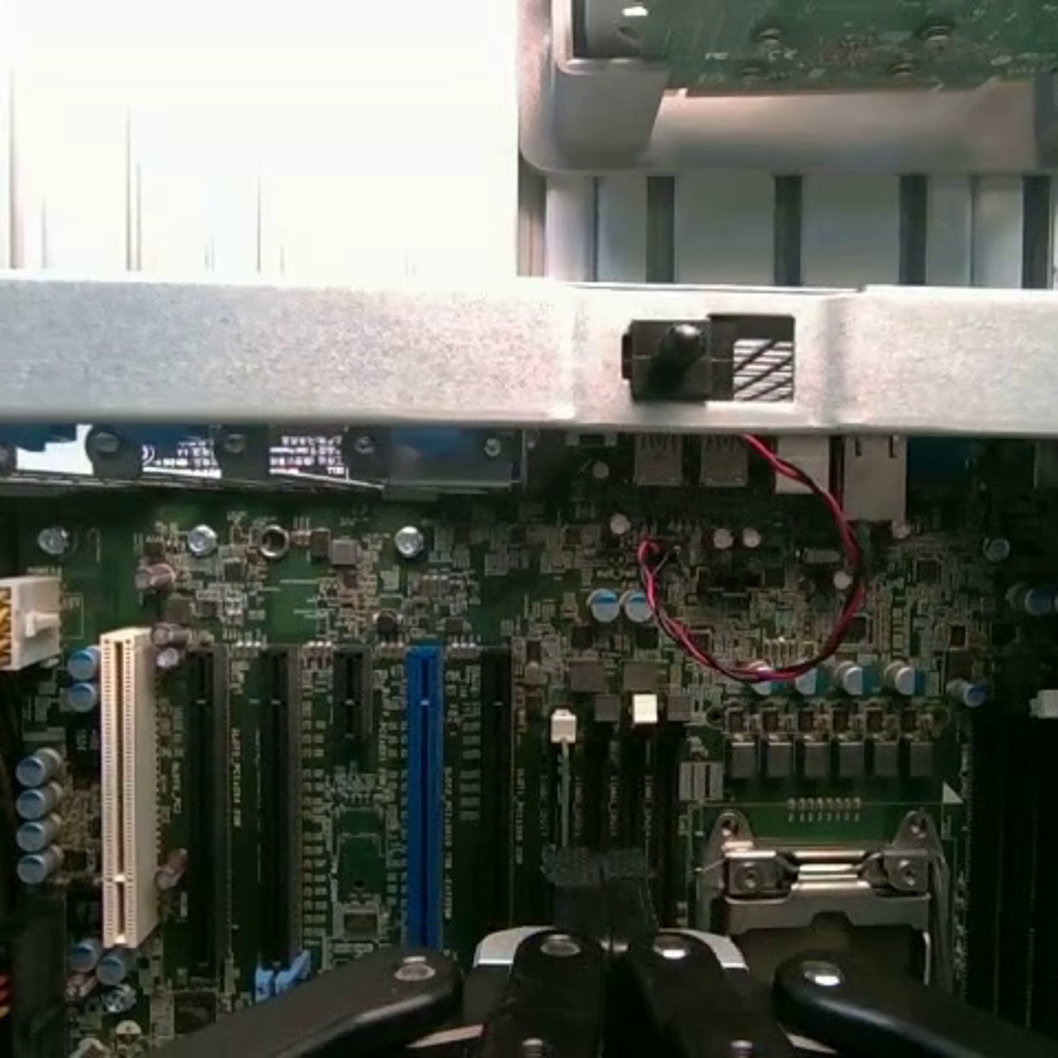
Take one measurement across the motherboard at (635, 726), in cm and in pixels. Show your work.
True span ≈ 28.6 cm
Endpoints: (41, 771), (1054, 695)
Span in the image = √((1054 - 41)² + (771 - 695)²) = 1016 px
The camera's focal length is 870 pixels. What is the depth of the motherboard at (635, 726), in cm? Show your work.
Depth = focal length · true span / span in the image = 870 · 28.6 / 1016 = 24.5 cm
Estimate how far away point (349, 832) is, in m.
0.252
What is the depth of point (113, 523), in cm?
24.8
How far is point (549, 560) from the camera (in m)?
0.252
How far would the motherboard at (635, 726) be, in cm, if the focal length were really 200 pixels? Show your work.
Depth = focal length · true span / span in the image = 200 · 28.6 / 1016 = 5.6 cm
